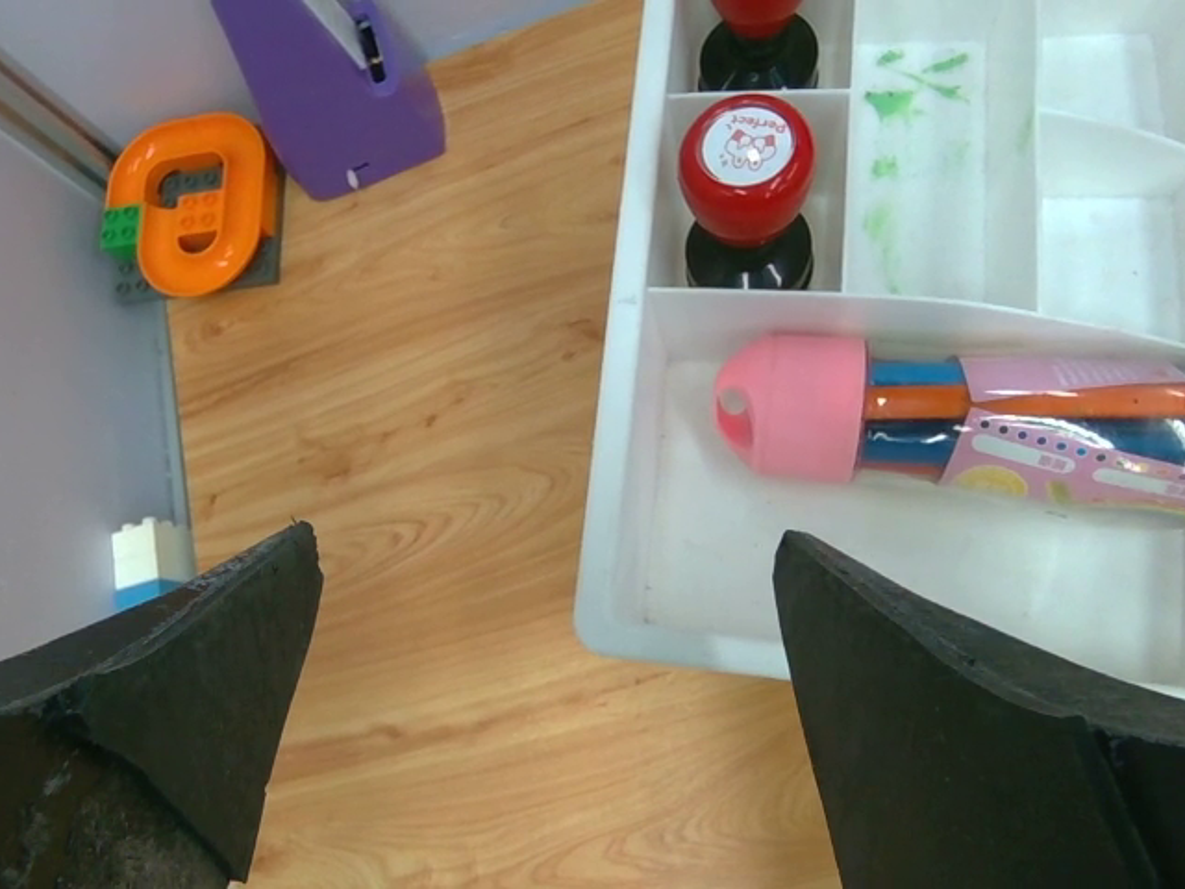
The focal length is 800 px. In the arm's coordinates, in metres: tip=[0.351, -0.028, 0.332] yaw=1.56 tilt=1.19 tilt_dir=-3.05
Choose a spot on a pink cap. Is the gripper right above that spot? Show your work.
Pink cap: at (791, 384)
Where the gripper would land: (599, 582)
Offset right in the image ≈ 0.050 m
Offset up in the image ≈ 0.055 m
Image right, in the arm's axes = (cos(yaw), sin(yaw)) = (cos(1.56), sin(1.56)) = (0.011, 1.000)
Image up, in the arm's axes = (-sin(yaw), cos(yaw)) = (-1.000, 0.011)
Move = offset right × image right + offset up × image up = 0.050 × (0.011, 1.000) + 0.055 × (-1.000, 0.011) = (-0.054, 0.051) m
Target = tip + move = (0.351, -0.028) + (-0.054, 0.051) = (0.297, 0.023) m
Distance to move = √((-0.054)² + 0.051²) = 0.074 m
Lined up (within 0.02 m)? 0.074 ≥ 0.02, so no
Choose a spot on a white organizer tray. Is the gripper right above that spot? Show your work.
White organizer tray: at (1021, 212)
Where the gripper would land: (599, 582)
Offset right in the image ≈ 0.121 m
Offset up in the image ≈ 0.110 m
Image right, in the arm's axes = (cos(yaw), sin(yaw)) = (cos(1.56), sin(1.56)) = (0.011, 1.000)
Image up, in the arm's axes = (-sin(yaw), cos(yaw)) = (-1.000, 0.011)
Move = offset right × image right + offset up × image up = 0.121 × (0.011, 1.000) + 0.110 × (-1.000, 0.011) = (-0.109, 0.122) m
Target = tip + move = (0.351, -0.028) + (-0.109, 0.122) = (0.242, 0.094) m
Distance to move = √((-0.109)² + 0.122²) = 0.164 m
Lined up (within 0.02 m)? 0.164 ≥ 0.02, so no
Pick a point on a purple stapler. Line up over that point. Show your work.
Purple stapler: at (328, 56)
Where the gripper would land: (599, 582)
Offset right in the image ≈ -0.187 m
Offset up in the image ≈ 0.327 m
Image right, in the arm's axes = (cos(yaw), sin(yaw)) = (cos(1.56), sin(1.56)) = (0.011, 1.000)
Image up, in the arm's axes = (-sin(yaw), cos(yaw)) = (-1.000, 0.011)
Move = offset right × image right + offset up × image up = -0.187 × (0.011, 1.000) + 0.327 × (-1.000, 0.011) = (-0.329, -0.183) m
Target = tip + move = (0.351, -0.028) + (-0.329, -0.183) = (0.022, -0.211) m
Distance to move = √((-0.329)² + (-0.183)²) = 0.376 m
Lined up before moving (within 0.02 m)? 0.376 ≥ 0.02, so no
